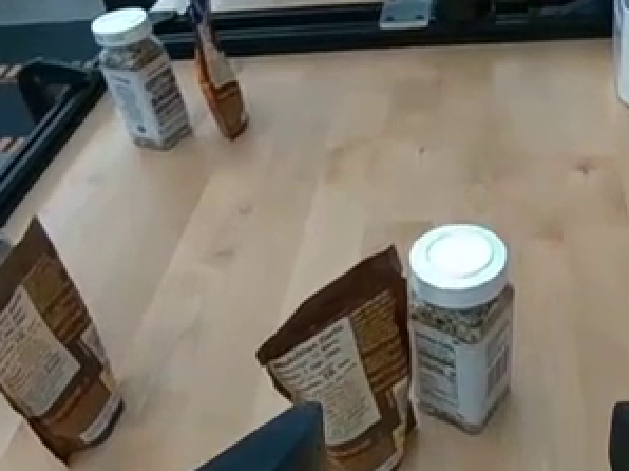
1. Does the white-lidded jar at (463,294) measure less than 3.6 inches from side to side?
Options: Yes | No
Yes
